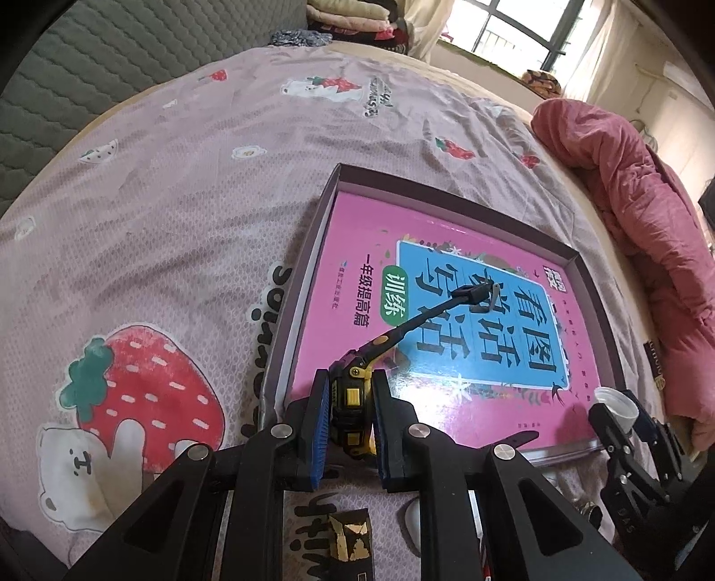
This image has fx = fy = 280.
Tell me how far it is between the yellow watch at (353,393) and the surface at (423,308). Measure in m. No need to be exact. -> 0.10 metres
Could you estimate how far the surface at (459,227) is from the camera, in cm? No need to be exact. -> 25 centimetres
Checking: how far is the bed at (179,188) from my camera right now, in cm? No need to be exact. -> 19 centimetres
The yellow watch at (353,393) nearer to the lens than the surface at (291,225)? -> yes
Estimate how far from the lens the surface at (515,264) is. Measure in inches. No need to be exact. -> 10 inches
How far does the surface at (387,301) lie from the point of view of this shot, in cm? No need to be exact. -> 19 centimetres
